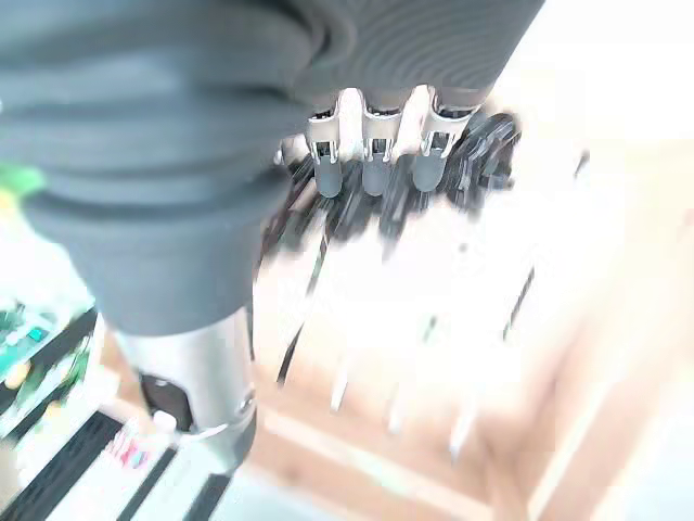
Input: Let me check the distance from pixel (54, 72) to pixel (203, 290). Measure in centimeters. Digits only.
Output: 3.5
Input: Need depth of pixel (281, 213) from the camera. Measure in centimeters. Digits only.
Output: 22.7
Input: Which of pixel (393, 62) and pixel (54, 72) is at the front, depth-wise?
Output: pixel (54, 72)
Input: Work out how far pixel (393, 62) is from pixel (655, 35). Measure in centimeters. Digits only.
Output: 17.4
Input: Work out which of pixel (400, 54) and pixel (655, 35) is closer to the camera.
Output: pixel (400, 54)
